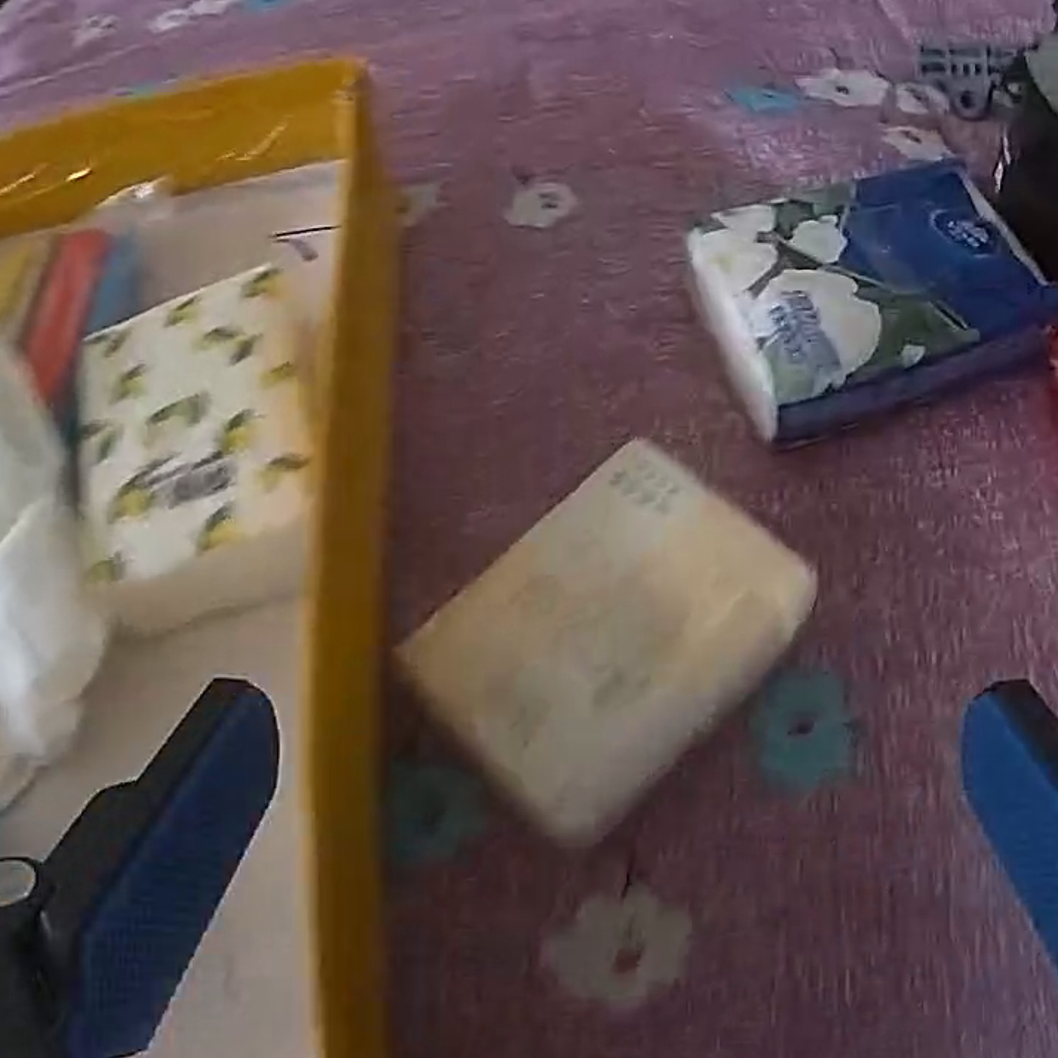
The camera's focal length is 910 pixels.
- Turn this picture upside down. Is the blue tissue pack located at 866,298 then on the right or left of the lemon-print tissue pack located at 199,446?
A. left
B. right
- A
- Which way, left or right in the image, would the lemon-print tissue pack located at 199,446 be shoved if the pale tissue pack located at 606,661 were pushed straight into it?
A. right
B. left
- B
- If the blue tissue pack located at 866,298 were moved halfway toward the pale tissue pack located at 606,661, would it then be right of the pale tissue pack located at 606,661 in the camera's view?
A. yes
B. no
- A
